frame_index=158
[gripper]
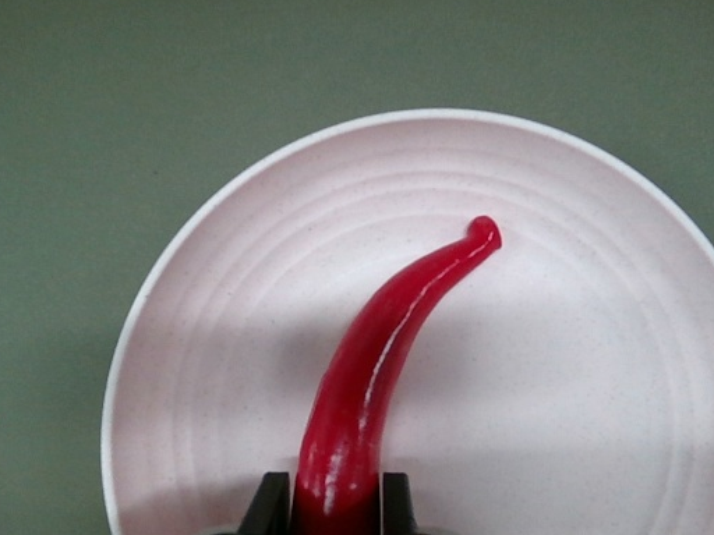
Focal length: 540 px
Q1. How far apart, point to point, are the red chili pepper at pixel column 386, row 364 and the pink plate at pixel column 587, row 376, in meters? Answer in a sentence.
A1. Measured in 3D, the distance from the red chili pepper at pixel column 386, row 364 to the pink plate at pixel column 587, row 376 is 0.068m.

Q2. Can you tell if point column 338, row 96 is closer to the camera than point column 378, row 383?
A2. No

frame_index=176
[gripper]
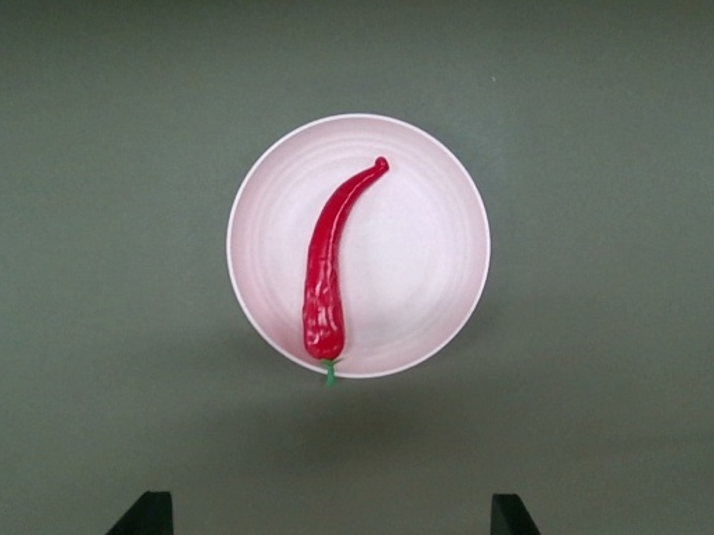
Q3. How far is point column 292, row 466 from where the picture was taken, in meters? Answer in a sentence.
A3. In camera coordinates, point column 292, row 466 has a depth of 0.433m.

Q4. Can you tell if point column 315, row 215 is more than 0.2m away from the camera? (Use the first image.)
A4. No

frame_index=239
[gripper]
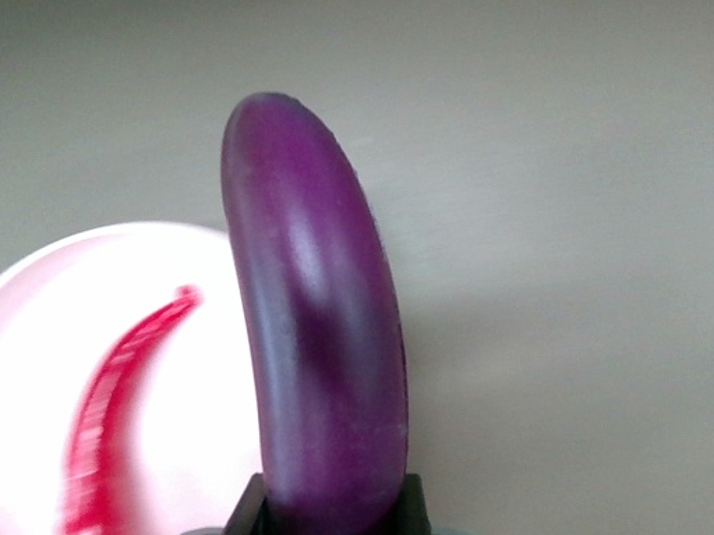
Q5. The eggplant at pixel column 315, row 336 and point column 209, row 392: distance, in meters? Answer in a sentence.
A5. The distance separating the eggplant at pixel column 315, row 336 and point column 209, row 392 is roughly 0.159m.

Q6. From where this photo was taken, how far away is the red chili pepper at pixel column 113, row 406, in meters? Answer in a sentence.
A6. The red chili pepper at pixel column 113, row 406 is at a depth of 0.259m.

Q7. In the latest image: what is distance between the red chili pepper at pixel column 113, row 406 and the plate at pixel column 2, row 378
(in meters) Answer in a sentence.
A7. The direct distance between the red chili pepper at pixel column 113, row 406 and the plate at pixel column 2, row 378 works out to 0.053m.

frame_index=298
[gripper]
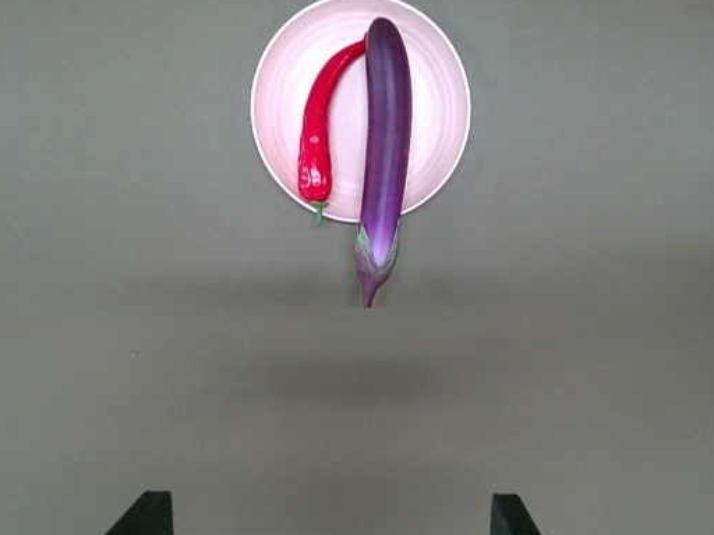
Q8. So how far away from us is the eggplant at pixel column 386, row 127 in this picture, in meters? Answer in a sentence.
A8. The z-distance from the camera to the eggplant at pixel column 386, row 127 is 0.456m.

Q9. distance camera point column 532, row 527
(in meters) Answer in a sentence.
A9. Relative to the camera, point column 532, row 527 sits at a depth of 0.124m.

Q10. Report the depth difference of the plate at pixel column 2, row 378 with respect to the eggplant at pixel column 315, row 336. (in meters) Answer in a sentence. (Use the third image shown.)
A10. Seen from the camera, the plate at pixel column 2, row 378 lies further off than the eggplant at pixel column 315, row 336 by about 0.135m.

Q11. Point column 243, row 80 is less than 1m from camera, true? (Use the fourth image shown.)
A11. Yes

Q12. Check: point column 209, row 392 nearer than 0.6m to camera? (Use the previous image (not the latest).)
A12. Yes

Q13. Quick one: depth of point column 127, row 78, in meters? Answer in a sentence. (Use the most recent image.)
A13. From where the picture was taken, point column 127, row 78 is about 0.513m away.

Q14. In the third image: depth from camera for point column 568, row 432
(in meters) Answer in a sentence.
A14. Along the camera's viewing axis, point column 568, row 432 is 0.262m out.

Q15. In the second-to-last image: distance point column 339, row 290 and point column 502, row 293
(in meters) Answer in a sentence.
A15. The vector from point column 339, row 290 to point column 502, row 293 has a length of 0.165m.

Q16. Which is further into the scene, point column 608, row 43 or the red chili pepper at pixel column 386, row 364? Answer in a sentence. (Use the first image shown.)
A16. In terms of distance to the camera, between point column 608, row 43 and the red chili pepper at pixel column 386, row 364 the larger belongs to point column 608, row 43.

